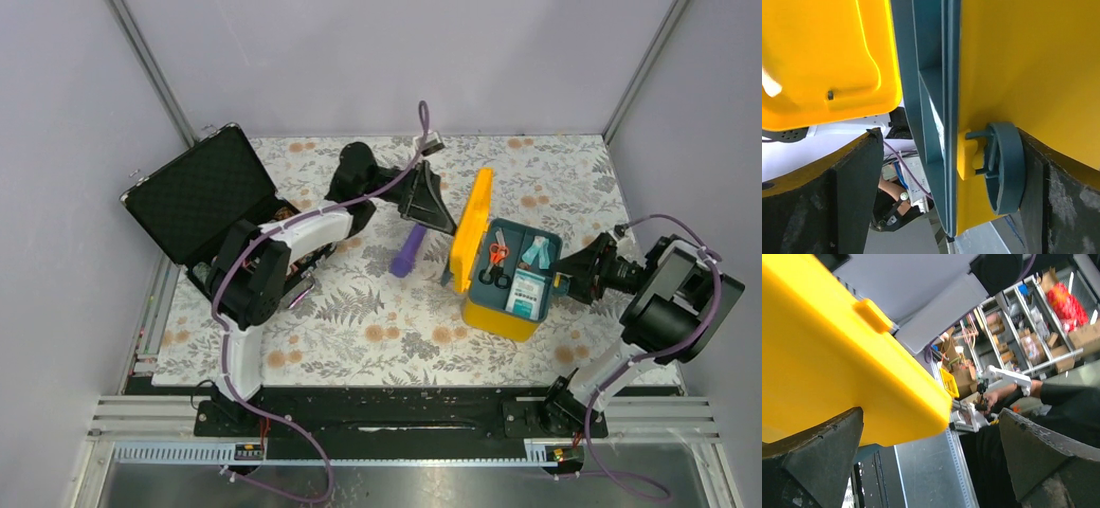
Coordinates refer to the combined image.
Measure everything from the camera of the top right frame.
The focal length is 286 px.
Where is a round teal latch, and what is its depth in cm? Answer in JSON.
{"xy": [1004, 165], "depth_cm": 11.9}
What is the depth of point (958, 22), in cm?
11.1
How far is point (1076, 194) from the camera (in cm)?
7.2
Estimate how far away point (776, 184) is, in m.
0.080
